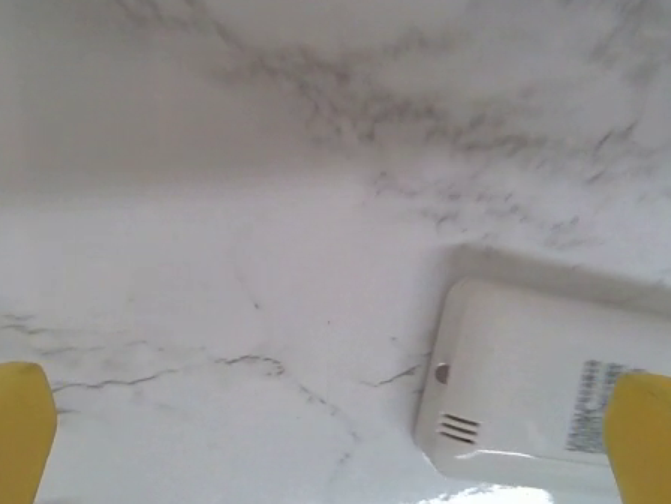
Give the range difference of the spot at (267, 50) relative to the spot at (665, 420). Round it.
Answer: 0.07 m
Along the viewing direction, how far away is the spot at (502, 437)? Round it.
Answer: 0.16 m
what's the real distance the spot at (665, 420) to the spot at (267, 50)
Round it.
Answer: 0.12 m
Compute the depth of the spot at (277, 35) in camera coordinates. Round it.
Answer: 0.15 m
